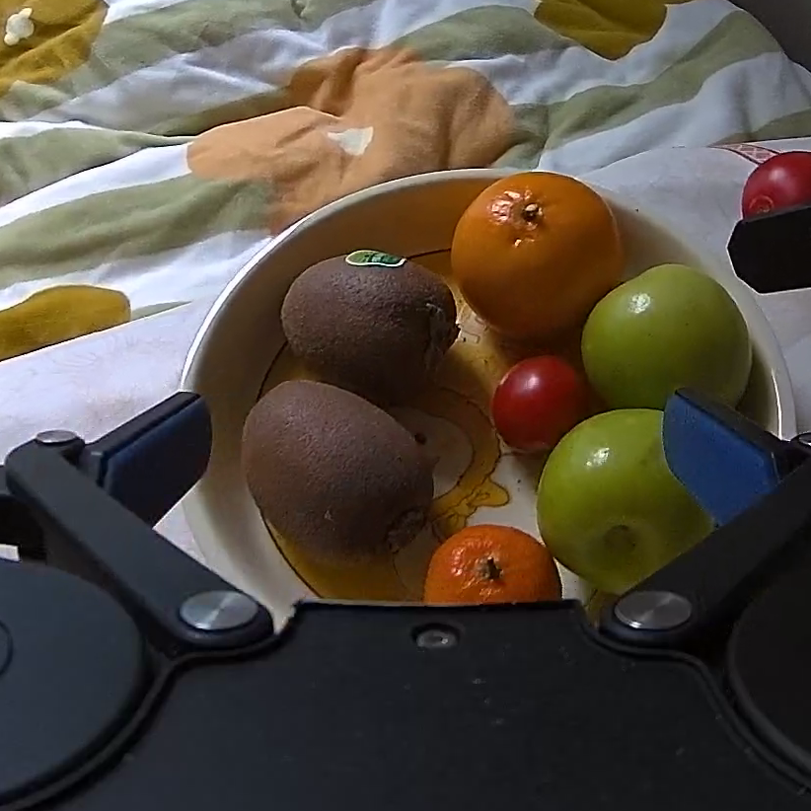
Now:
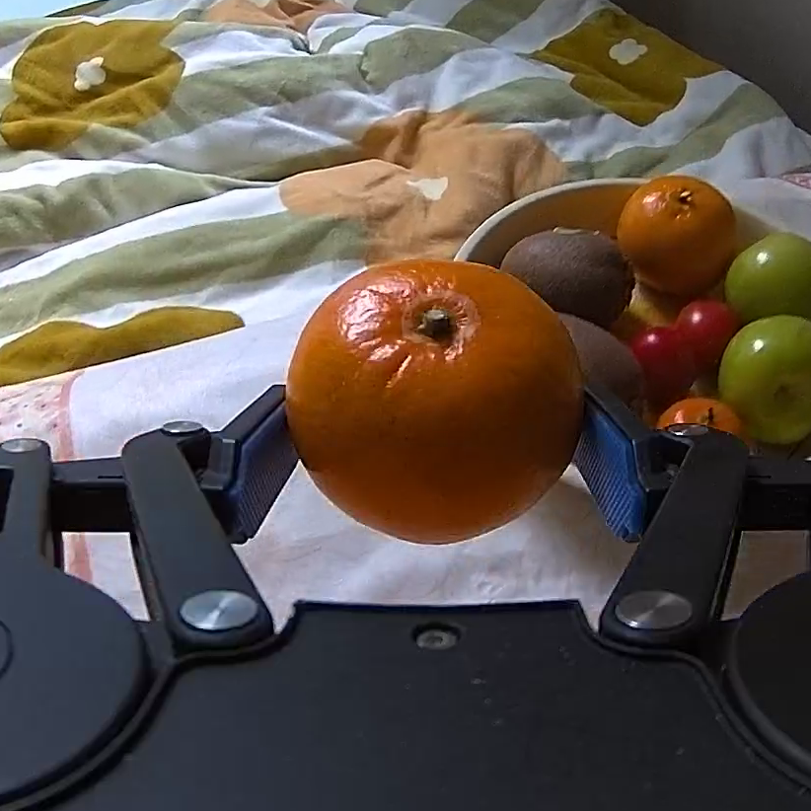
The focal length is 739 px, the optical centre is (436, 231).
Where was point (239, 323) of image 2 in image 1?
[125, 306]
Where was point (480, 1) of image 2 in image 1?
out of view
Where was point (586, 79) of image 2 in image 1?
[555, 5]
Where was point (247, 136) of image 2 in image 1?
[164, 87]
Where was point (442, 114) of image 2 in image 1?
[381, 52]
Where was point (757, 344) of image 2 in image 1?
[591, 456]
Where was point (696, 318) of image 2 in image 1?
[531, 384]
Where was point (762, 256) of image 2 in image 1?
[639, 299]
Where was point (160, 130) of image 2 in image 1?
[79, 85]
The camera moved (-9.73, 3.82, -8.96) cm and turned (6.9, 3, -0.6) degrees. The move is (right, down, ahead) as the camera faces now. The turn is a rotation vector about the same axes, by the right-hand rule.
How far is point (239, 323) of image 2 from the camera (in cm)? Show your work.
In image 1: (125, 306)
Lens distortion: too large to triangulate
Estimated depth ≈ 57.0 cm
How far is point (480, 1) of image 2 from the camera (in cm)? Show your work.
In image 1: out of view, so can't triangulate
Estimated depth ≈ 102.7 cm
